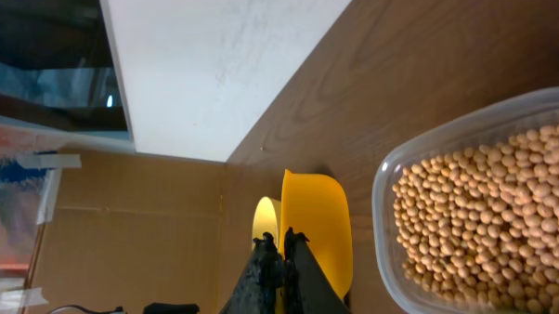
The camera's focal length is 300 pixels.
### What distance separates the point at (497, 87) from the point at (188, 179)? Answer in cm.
I get 109.4 centimetres.

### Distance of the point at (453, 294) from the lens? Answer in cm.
Approximately 19.4 centimetres.

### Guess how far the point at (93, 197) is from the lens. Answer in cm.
The camera is 104.3 centimetres from the point at (93, 197).

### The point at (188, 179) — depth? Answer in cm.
I'd estimate 118.3 centimetres.

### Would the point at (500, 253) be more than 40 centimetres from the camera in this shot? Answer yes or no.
no

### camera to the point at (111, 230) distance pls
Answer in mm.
I'd estimate 1034 millimetres.

